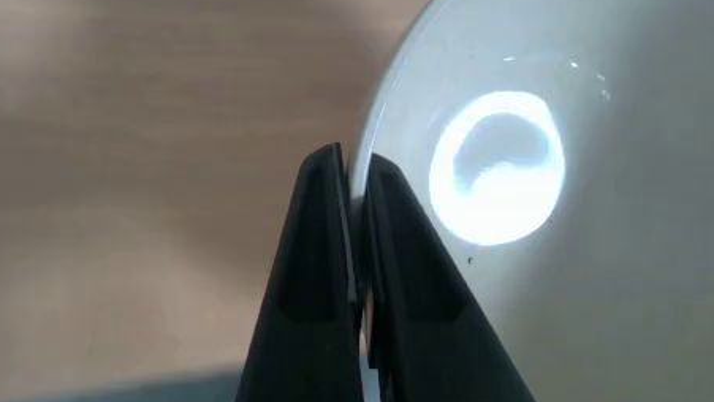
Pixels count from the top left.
distance from camera to the large bowl at pixel (x=615, y=168), in cm? Digits only. Answer "N/A" if you can't see it.
17.1
From this vantage point, how far off is pixel (x=551, y=32), in cm? Digits only.
14.8
How far is pixel (x=121, y=298) from where the picture was taken, in cm? Digits only.
16.7
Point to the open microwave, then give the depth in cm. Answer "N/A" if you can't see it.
N/A
